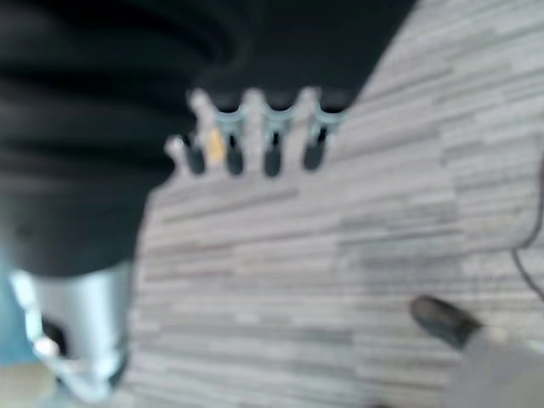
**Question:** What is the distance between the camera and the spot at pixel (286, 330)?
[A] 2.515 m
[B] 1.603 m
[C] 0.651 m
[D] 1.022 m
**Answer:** [C] 0.651 m

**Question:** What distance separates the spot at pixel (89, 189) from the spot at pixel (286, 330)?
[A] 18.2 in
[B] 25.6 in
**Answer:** [B] 25.6 in

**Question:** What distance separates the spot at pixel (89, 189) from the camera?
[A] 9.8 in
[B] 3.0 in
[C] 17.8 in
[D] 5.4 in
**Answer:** [B] 3.0 in

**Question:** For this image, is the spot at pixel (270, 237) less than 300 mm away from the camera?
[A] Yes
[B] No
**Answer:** [B] No

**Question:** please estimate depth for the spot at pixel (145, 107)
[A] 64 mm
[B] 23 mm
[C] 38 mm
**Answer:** [A] 64 mm

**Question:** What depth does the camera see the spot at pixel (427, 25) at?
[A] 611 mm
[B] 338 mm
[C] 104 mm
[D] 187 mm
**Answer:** [A] 611 mm

